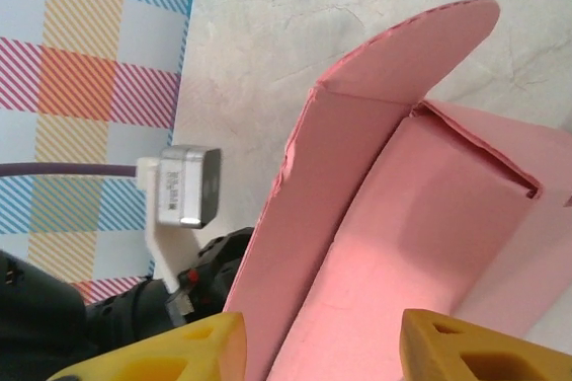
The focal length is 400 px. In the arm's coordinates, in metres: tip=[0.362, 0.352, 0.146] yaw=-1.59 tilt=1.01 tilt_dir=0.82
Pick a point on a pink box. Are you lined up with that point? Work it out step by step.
Pink box: at (411, 202)
Going straight down, the gripper lands at: (549, 285)
Offset right in the picture: about 0.008 m (as if seen from straight overhead; perspective puts the point's pixel left of the landing spot)
Offset up in the picture: about 0.031 m
Picture right, in the arm's axes = (cos(yaw), sin(yaw)) = (cos(-1.59), sin(-1.59)) = (-0.019, -1.000)
Picture up, in the arm's axes = (-sin(yaw), cos(yaw)) = (1.000, -0.019)
Move = offset right * picture right + offset up * picture up = 0.008 * (-0.019, -1.000) + 0.031 * (1.000, -0.019) = (0.031, -0.009) m
Target = tip + move = (0.362, 0.352) + (0.031, -0.009) = (0.393, 0.343) m
Length of the move = sqrt(0.031^2 + (-0.009)^2) = 0.032 m
Lined up (within 0.02 m)? 0.032 >= 0.02, so no
